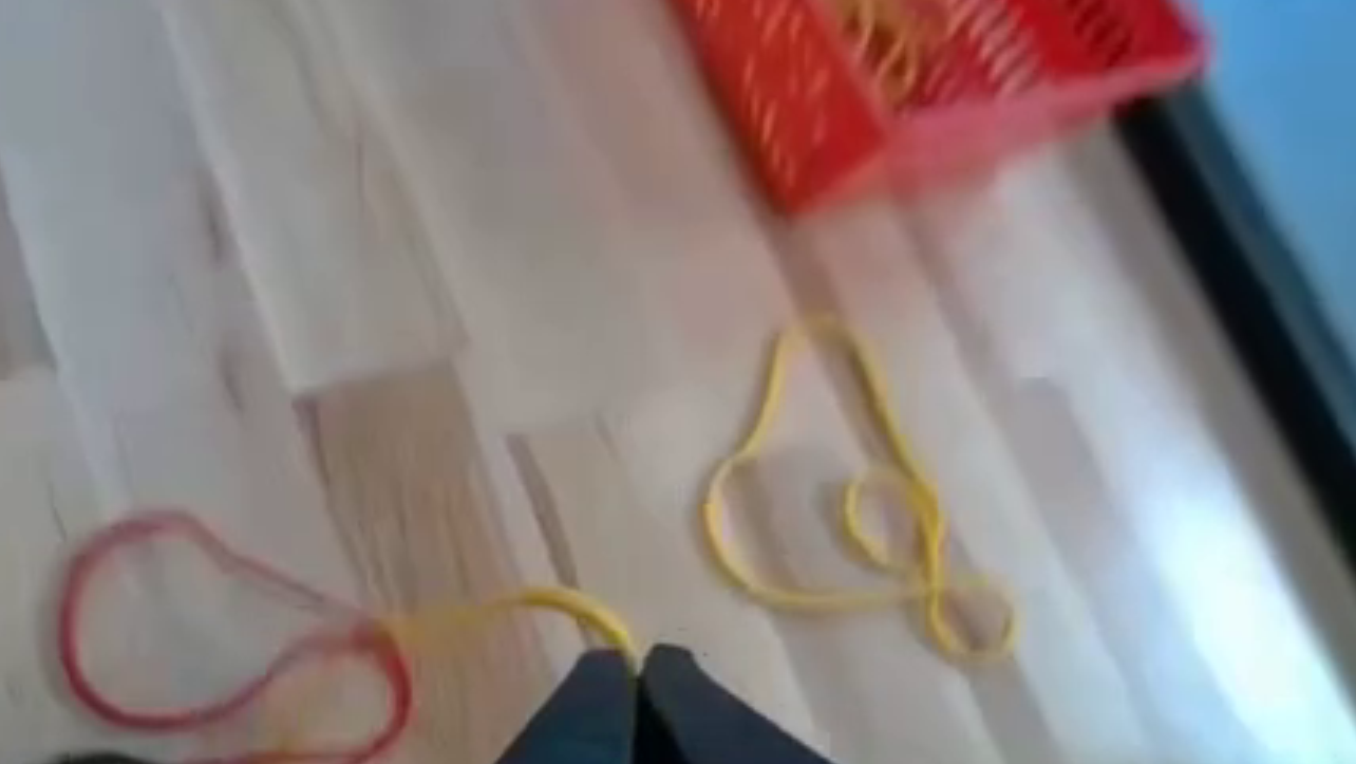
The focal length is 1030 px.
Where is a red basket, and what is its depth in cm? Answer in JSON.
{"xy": [901, 58], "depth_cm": 30.2}
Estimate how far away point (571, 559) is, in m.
0.234
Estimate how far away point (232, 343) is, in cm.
22.7
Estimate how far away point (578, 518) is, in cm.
23.8
